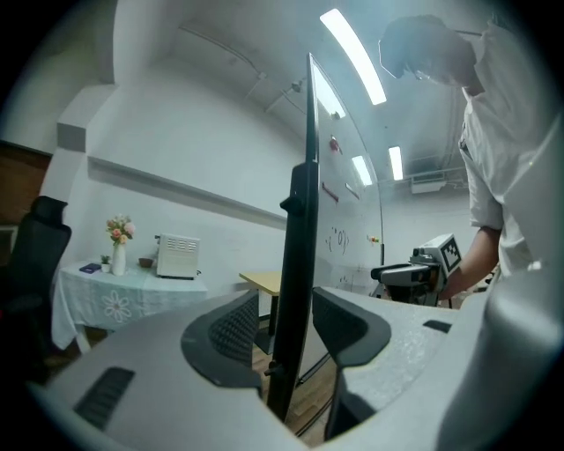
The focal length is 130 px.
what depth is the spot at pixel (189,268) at 1118 mm, roughly.
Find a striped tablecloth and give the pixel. I can't find the striped tablecloth in this picture.
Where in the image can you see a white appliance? (177,256)
